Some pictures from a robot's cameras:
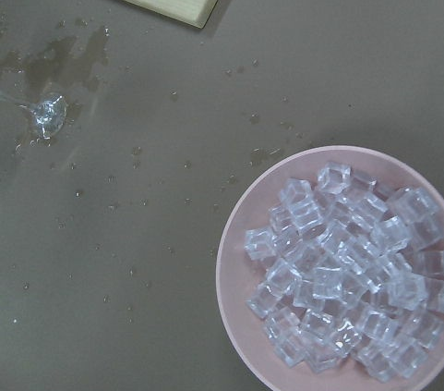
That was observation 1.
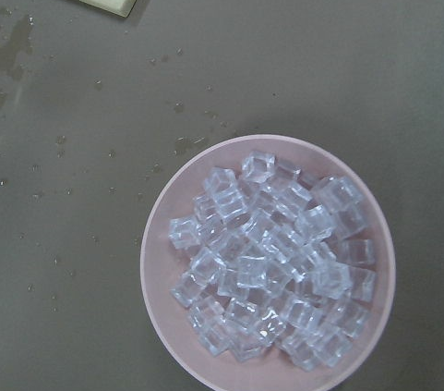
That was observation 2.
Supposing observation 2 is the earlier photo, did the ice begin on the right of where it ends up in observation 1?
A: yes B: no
B
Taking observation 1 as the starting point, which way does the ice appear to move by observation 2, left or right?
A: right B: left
B
